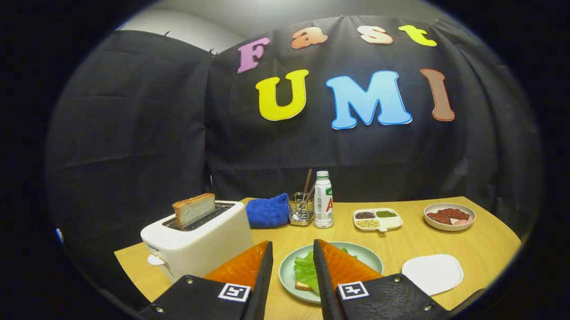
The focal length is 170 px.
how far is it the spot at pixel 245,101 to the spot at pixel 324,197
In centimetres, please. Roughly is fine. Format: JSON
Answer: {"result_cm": 77}
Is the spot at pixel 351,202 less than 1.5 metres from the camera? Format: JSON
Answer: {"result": true}
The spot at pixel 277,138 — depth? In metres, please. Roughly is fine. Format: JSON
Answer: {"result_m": 0.85}
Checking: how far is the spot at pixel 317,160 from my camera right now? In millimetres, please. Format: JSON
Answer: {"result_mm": 763}
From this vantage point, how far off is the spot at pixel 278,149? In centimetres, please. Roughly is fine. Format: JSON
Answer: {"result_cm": 85}
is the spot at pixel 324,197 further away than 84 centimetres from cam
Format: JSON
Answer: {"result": false}
